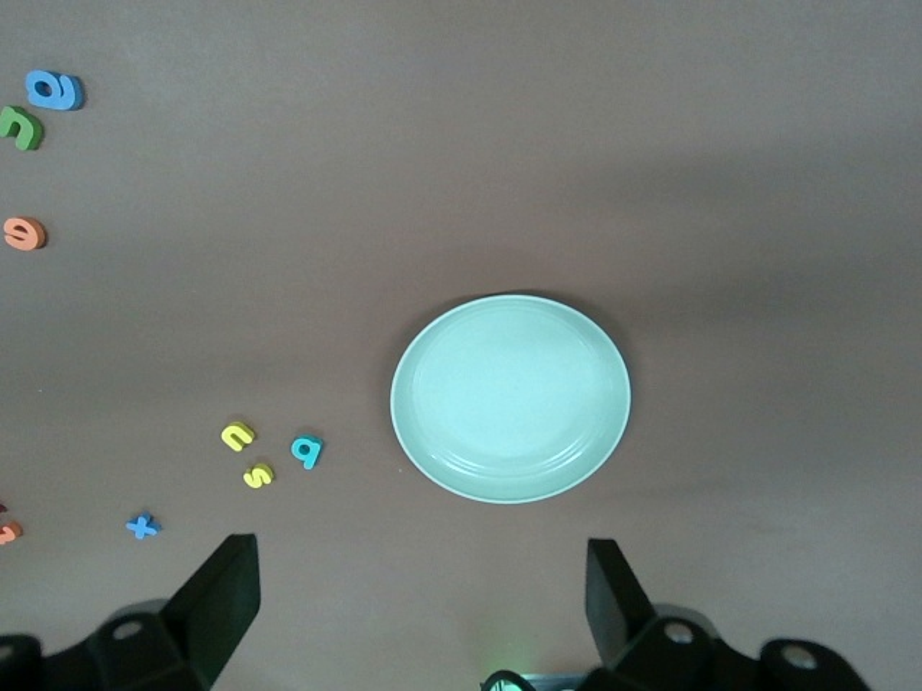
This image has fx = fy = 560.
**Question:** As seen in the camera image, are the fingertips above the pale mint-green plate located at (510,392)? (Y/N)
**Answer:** N

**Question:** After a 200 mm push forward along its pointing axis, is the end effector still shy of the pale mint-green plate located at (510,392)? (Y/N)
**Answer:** Y

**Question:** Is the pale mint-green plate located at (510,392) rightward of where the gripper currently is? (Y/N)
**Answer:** Y

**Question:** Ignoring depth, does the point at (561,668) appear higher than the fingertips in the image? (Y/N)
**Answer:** N

